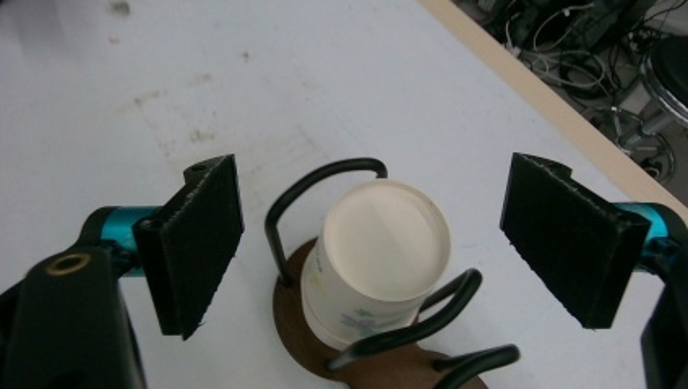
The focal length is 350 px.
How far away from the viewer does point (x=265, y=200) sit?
Approx. 30.0 cm

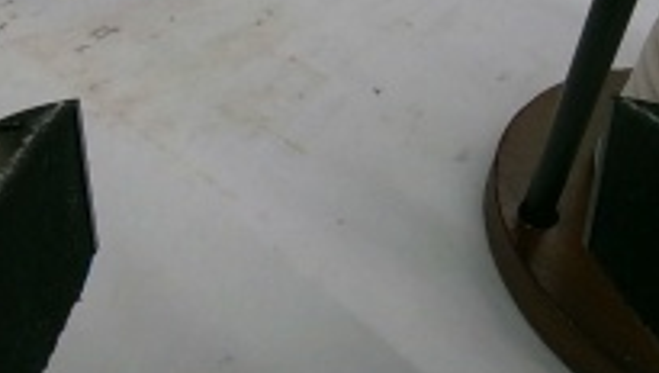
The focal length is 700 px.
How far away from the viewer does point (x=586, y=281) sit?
Approx. 14.3 cm

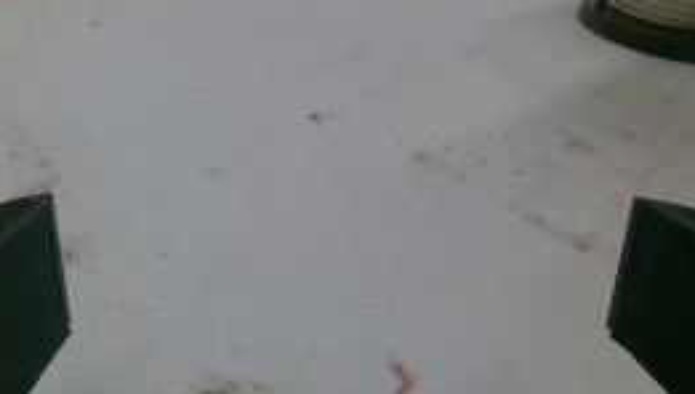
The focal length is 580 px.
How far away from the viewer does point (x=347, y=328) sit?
Approx. 16.6 cm

